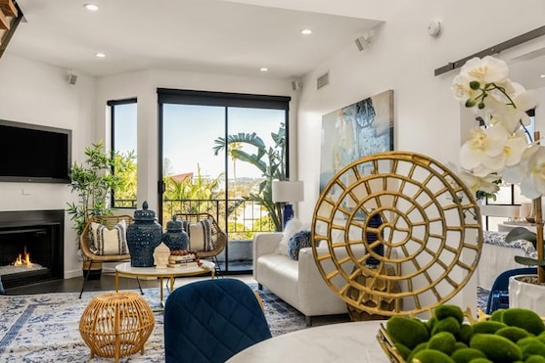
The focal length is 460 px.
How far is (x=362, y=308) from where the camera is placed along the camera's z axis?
1.02 meters

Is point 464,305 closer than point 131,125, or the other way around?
point 464,305

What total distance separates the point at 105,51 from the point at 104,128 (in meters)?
1.39

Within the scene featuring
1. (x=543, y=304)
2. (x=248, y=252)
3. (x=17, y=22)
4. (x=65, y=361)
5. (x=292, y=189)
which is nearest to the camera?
(x=543, y=304)

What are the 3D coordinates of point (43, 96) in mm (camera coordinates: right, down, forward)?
(-2869, -1066, 5809)

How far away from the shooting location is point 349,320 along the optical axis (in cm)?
387

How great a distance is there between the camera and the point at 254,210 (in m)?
6.60

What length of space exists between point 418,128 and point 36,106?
4.56 m

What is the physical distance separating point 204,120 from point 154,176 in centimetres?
105

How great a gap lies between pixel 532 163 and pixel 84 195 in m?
5.86

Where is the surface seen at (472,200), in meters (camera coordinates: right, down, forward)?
(0.42, 0.04, 0.98)

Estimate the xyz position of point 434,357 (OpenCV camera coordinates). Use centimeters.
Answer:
(22, 23, 61)

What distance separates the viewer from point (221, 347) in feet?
4.55

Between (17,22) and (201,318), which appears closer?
(201,318)

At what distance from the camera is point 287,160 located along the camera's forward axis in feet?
21.6

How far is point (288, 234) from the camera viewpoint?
4897 mm

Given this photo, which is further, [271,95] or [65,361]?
[271,95]

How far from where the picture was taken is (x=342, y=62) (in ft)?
17.0

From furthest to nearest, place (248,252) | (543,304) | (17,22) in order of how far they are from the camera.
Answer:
1. (248,252)
2. (17,22)
3. (543,304)

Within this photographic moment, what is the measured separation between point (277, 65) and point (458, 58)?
2887 millimetres

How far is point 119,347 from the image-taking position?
293 centimetres

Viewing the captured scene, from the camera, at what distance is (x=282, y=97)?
657 cm

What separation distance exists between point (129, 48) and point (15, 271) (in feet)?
9.73
